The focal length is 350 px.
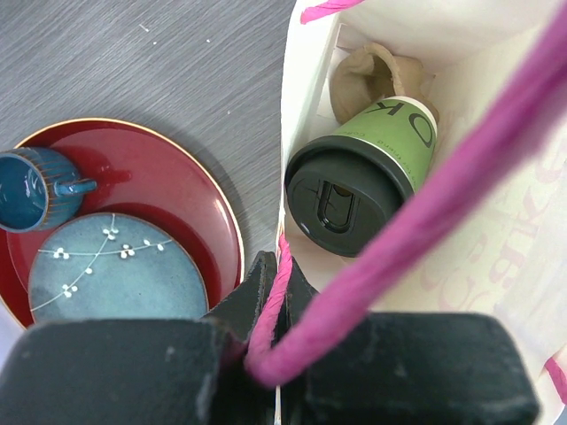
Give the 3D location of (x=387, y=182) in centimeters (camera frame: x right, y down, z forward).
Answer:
(5.8, -1.8, 19.7)

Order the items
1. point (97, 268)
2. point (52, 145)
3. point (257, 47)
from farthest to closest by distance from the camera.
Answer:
point (97, 268) → point (52, 145) → point (257, 47)

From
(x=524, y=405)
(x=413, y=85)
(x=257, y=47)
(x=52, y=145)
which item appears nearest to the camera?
(x=524, y=405)

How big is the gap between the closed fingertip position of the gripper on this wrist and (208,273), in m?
0.268

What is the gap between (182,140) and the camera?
0.376m

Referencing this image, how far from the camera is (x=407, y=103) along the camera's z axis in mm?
250

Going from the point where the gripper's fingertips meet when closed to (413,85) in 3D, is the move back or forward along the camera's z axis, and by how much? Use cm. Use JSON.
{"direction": "forward", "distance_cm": 12.4}

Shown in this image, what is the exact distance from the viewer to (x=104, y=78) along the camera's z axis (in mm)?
366

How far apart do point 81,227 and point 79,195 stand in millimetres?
39

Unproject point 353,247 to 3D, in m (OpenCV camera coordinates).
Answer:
(0.042, 0.020, 0.211)

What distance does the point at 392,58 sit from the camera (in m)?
0.268

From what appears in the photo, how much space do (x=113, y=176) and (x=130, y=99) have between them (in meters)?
0.086

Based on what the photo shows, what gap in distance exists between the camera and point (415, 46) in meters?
0.266

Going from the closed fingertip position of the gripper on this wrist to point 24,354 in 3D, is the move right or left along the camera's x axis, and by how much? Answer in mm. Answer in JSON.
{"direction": "left", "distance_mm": 21}

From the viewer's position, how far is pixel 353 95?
12.23 inches

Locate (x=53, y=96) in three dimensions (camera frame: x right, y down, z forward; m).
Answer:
(-0.250, -0.128, 0.373)

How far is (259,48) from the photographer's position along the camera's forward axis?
350 millimetres

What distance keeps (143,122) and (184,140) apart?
49 mm

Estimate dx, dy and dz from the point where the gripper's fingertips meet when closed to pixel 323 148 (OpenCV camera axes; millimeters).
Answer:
(27, -57, 55)

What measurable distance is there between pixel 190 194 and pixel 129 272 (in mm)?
118

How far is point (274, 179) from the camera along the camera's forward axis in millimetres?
380

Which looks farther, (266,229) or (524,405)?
(266,229)

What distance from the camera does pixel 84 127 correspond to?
365 millimetres

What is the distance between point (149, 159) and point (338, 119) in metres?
0.205

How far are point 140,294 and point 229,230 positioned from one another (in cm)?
13.3

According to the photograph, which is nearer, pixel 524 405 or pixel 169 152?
pixel 524 405

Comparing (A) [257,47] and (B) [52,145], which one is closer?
(A) [257,47]
